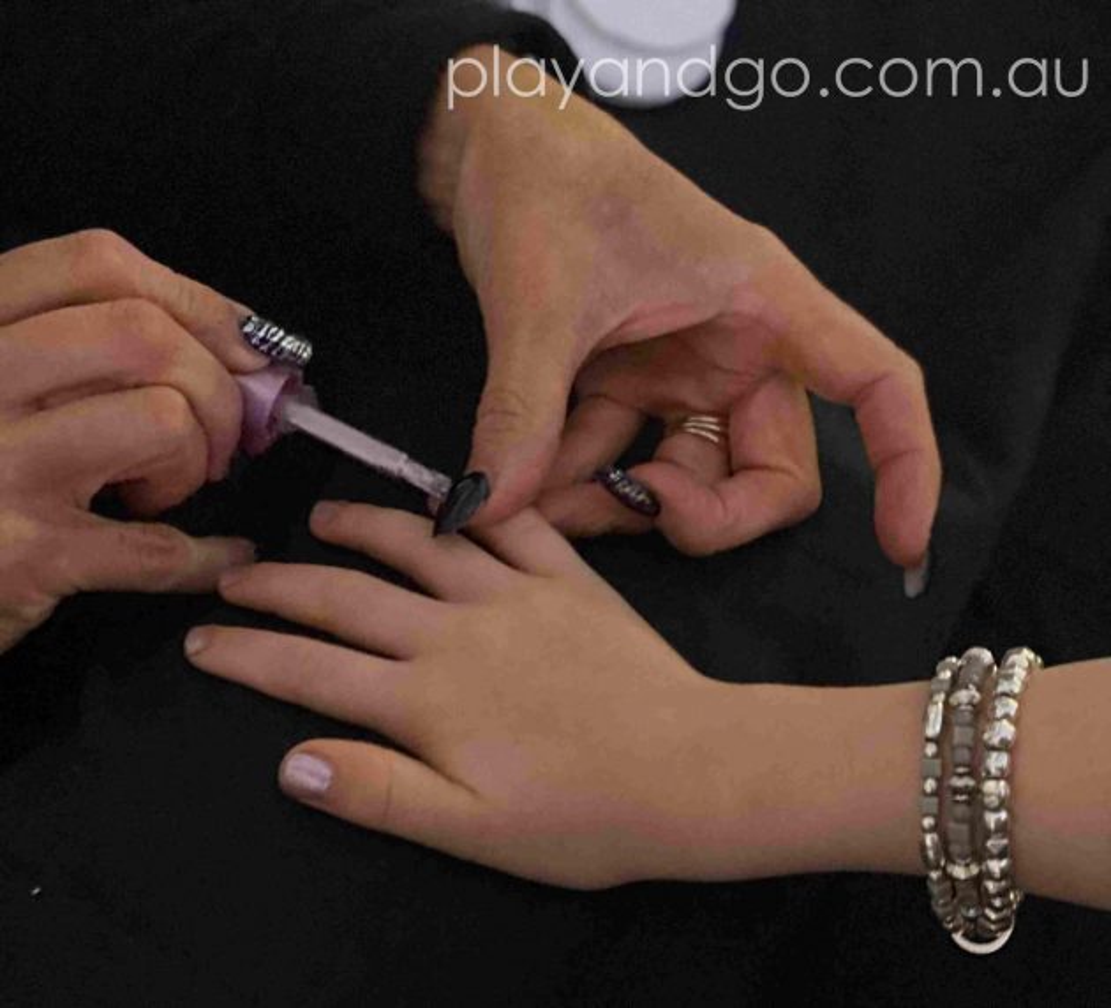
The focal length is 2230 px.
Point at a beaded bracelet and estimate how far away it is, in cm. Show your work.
Location: (958, 864)
Edges: (969, 948), (976, 649)
Size in pixels = sqrt((976 - 969)^2 + (948 - 649)^2) = 299 px
Real size: about 6.5 cm
Distance = focal length * real size / size in pixels = 2230 * 6.5 / 299 = 48.5 cm
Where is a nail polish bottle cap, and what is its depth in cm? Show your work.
Location: (268, 406)
Edges: (247, 453), (286, 367)
Size in pixels = sqrt((286 - 247)^2 + (453 - 367)^2) = 94 px
Real size: about 2.2 cm
Distance = focal length * real size / size in pixels = 2230 * 2.2 / 94 = 52.2 cm
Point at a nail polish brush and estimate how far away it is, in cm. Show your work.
Location: (304, 415)
Edges: (237, 381), (452, 489)
Size in pixels = sqrt((452 - 237)^2 + (489 - 381)^2) = 241 px
Real size: about 5.6 cm
Distance = focal length * real size / size in pixels = 2230 * 5.6 / 241 = 51.8 cm
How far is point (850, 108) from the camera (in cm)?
69.2
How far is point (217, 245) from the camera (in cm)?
58.4
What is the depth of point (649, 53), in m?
0.71
